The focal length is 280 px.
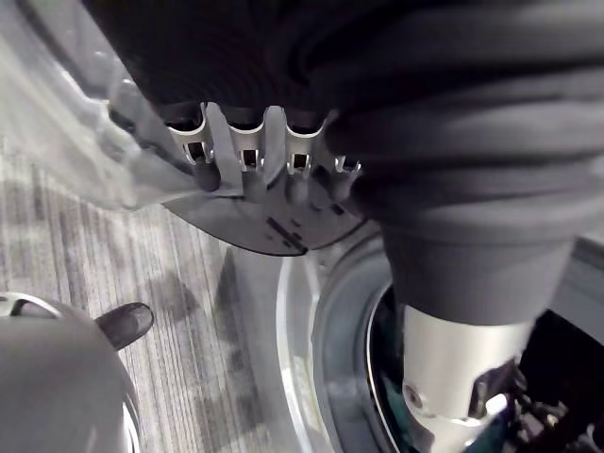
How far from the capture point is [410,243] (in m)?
0.071

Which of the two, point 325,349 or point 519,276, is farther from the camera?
point 325,349

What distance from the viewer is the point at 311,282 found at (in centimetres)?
36.0

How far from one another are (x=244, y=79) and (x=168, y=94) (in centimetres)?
3.2

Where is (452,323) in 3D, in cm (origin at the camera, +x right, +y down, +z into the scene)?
(3.9, 2.3, 7.7)

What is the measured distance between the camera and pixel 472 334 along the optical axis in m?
0.077

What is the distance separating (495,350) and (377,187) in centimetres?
5.6

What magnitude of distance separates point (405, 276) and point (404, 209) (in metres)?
0.022

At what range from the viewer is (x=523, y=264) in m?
0.064

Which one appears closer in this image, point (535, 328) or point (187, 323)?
point (535, 328)

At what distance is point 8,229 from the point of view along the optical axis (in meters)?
0.480

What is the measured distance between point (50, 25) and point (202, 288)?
494mm

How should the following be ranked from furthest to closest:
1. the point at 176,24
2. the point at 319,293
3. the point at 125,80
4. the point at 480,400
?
the point at 319,293 > the point at 125,80 > the point at 480,400 > the point at 176,24

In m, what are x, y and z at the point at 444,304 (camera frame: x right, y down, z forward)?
(0.035, 0.018, 0.074)

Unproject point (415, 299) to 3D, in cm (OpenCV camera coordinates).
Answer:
(2.9, 1.8, 7.9)

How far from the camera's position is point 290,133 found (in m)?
0.132

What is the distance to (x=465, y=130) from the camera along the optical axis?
1.93 inches

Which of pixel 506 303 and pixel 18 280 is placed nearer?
pixel 506 303

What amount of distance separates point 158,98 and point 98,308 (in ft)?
1.861

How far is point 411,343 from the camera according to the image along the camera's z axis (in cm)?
9.0

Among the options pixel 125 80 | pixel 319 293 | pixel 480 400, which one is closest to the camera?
pixel 480 400

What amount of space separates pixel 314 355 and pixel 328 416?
0.097 m

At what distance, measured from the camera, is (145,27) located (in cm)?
6.5
